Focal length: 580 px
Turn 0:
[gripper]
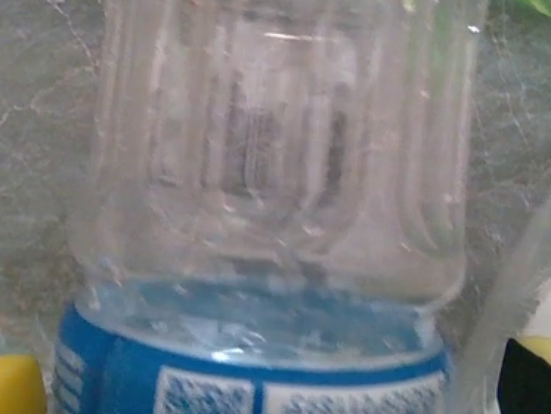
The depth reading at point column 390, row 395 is eight centimetres.
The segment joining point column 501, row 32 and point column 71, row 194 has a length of eleven centimetres.
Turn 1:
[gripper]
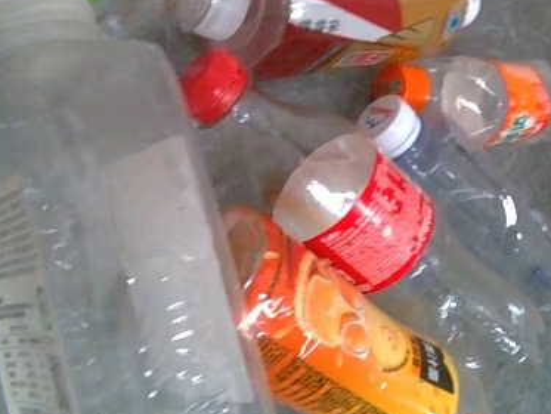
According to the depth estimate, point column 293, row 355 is twenty-two centimetres from the camera.
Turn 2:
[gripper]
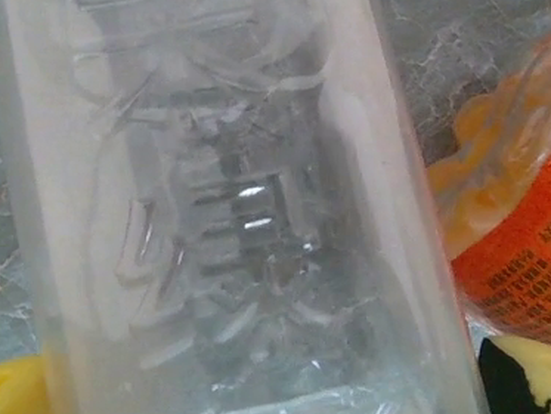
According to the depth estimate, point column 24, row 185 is fifteen centimetres from the camera.
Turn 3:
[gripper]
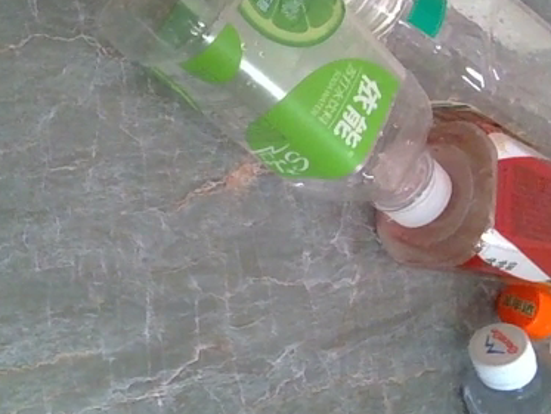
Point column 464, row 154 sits twenty-five centimetres from the camera.
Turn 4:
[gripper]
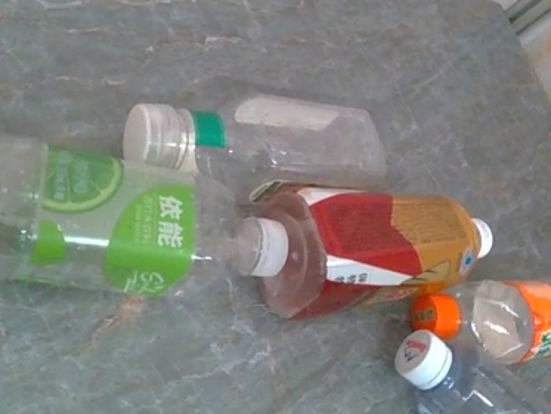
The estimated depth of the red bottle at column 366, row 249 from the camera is thirty-three centimetres.
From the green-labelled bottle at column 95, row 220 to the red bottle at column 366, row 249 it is fifteen centimetres.
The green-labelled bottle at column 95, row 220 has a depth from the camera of twenty-six centimetres.
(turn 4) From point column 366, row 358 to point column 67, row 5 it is thirty centimetres.
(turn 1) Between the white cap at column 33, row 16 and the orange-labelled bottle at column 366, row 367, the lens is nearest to the white cap.
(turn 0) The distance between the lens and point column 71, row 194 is thirteen centimetres.
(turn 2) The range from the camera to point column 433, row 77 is sixteen centimetres.
